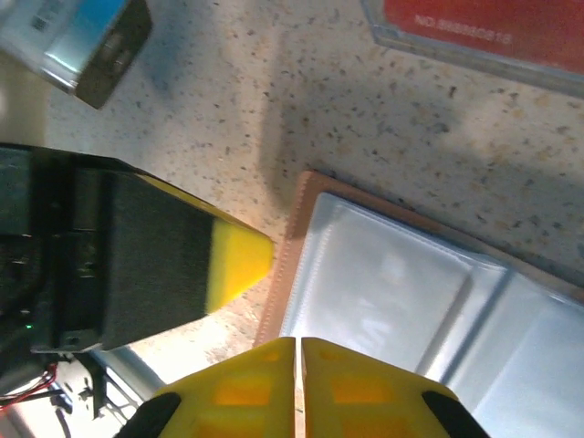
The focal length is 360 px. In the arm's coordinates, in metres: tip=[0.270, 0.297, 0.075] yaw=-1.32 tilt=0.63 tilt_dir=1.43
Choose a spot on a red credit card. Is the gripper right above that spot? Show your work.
Red credit card: pixel (540, 32)
Where the gripper would land: (374, 286)
Error right in the image: about 0.042 m
Error up in the image: about 0.081 m
Image right, in the arm's axes = (cos(yaw), sin(yaw)) = (cos(-1.32), sin(-1.32)) = (0.248, -0.969)
Image up, in the arm's axes = (-sin(yaw), cos(yaw)) = (0.969, 0.248)
Move = error right * image right + error up * image up = 0.042 * (0.248, -0.969) + 0.081 * (0.969, 0.248) = (0.089, -0.021) m
Target = tip + move = (0.270, 0.297) + (0.089, -0.021) = (0.359, 0.276) m
Length of the move = sqrt(0.089^2 + (-0.021)^2) = 0.091 m
Lined up (within 0.02 m)? 0.091 >= 0.02, so no
